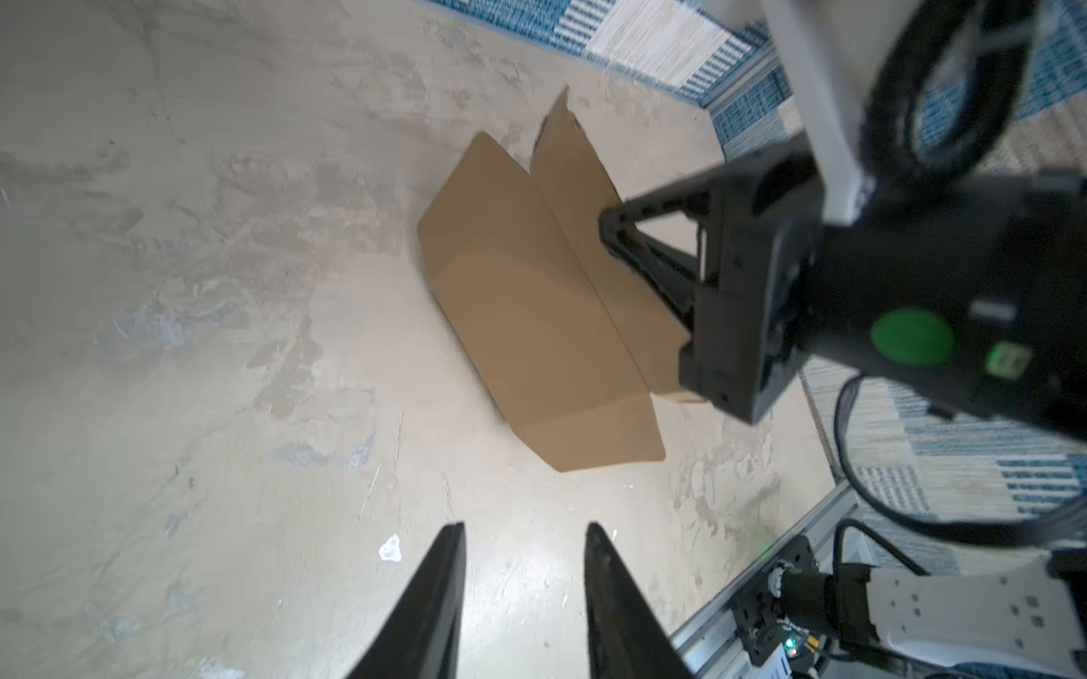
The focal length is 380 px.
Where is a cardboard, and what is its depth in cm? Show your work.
Location: (571, 338)
Endpoints: (474, 139), (633, 461)
Size in the image = √((633 - 474)² + (461 - 139)²) = 359 px
Physical size ≈ 24.1 cm
Depth = focal length × physical size / size in the image = 380 × 24.1 / 359 = 25.5 cm
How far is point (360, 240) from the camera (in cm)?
33.8
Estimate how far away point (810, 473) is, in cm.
62.3
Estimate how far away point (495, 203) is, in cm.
25.6
